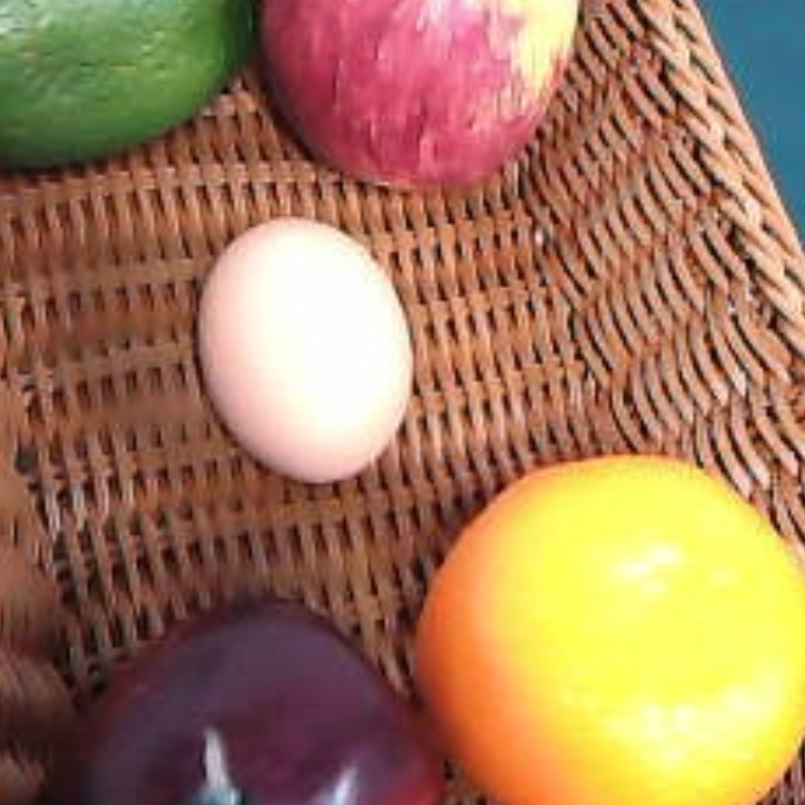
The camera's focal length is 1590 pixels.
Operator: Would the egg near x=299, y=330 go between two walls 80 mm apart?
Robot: yes
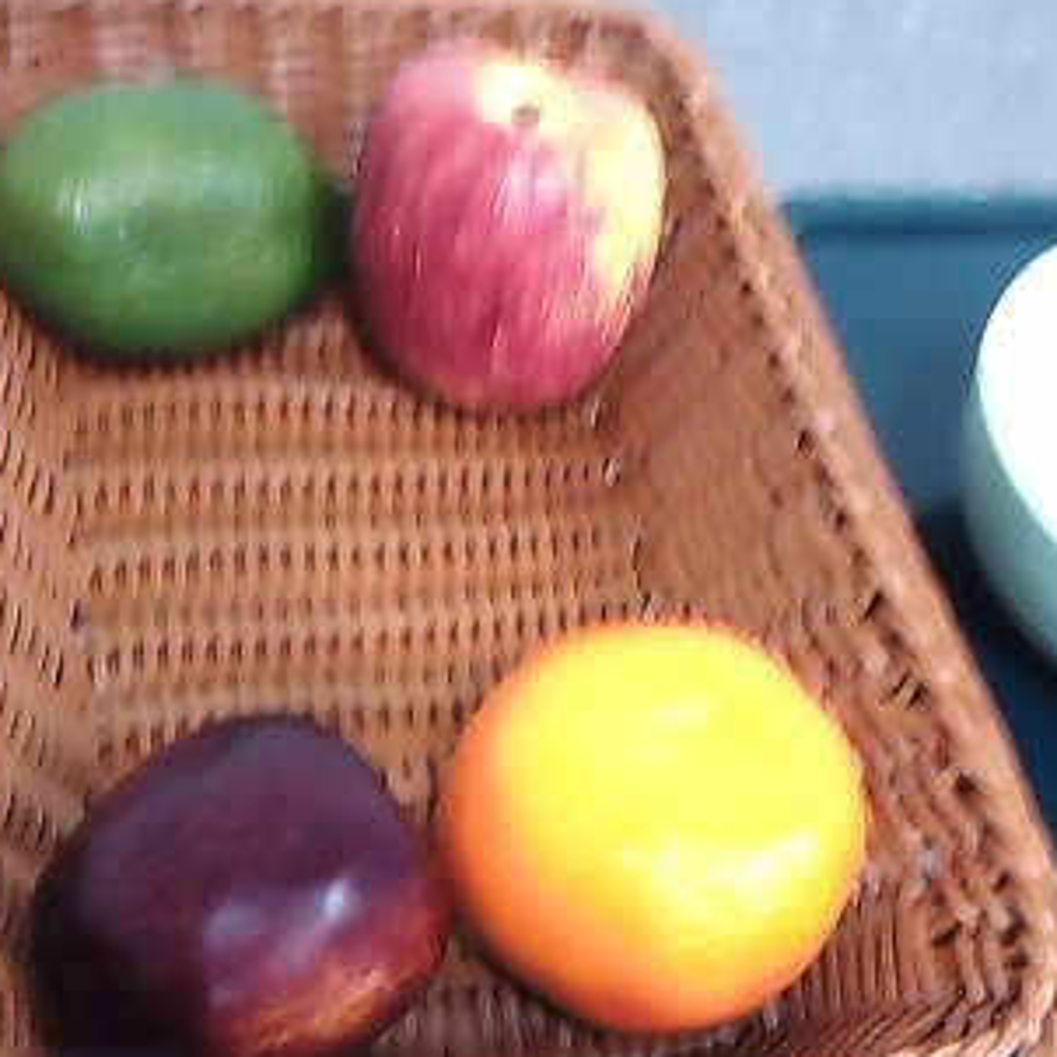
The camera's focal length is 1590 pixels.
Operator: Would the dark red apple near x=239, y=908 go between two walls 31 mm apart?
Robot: no
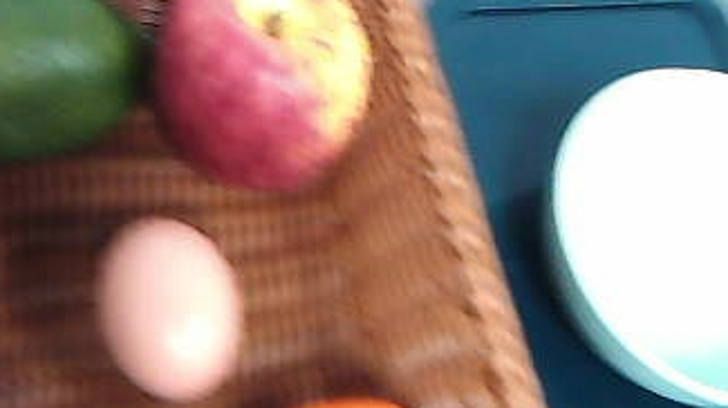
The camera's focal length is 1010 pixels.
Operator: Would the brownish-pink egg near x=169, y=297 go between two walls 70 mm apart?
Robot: yes
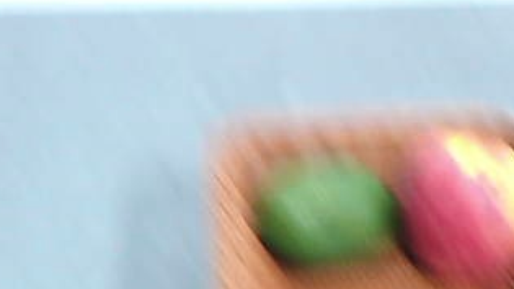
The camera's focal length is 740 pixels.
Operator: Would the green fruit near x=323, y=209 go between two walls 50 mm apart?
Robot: no
